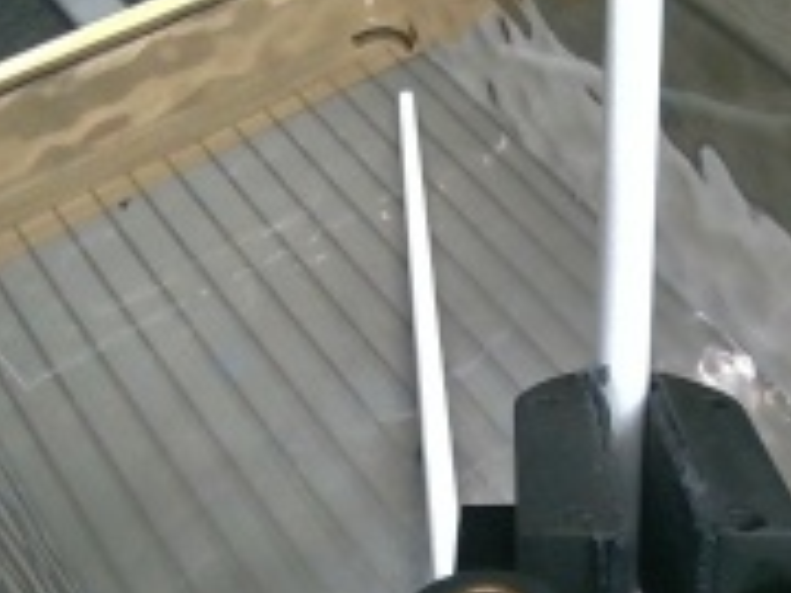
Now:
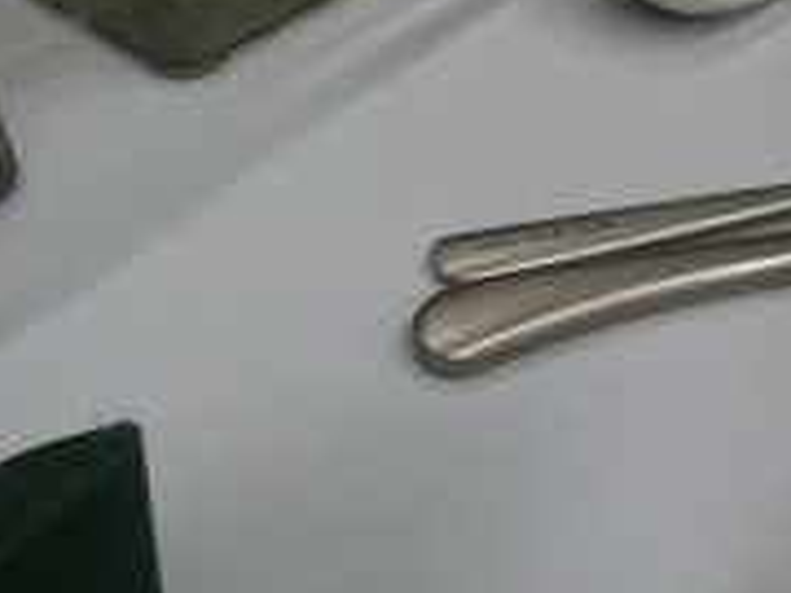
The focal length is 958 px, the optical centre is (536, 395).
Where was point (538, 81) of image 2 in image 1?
out of view
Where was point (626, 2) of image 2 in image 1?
out of view
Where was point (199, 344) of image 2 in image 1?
out of view
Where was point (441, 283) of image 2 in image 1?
out of view
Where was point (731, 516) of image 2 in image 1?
out of view
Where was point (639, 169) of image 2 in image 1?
out of view
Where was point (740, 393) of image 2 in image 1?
out of view
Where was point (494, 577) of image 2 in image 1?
out of view
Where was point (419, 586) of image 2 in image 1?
out of view
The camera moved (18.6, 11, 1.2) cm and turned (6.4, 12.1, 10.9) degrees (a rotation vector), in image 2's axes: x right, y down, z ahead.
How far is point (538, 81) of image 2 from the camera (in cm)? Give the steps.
Same point in image 1: out of view, so can't triangulate
Depth by eye ≈ 23.6 cm
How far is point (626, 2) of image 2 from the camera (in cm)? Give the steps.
Same point in image 1: out of view, so can't triangulate
Depth by eye ≈ 26.3 cm
